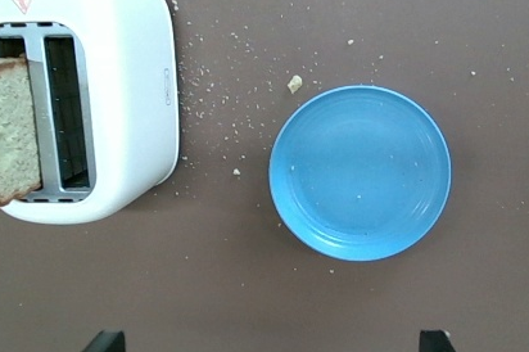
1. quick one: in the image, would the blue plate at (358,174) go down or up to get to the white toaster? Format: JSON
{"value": "up"}
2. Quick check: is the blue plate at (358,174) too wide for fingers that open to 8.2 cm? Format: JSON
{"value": true}
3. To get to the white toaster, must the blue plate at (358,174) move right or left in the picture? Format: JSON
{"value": "left"}
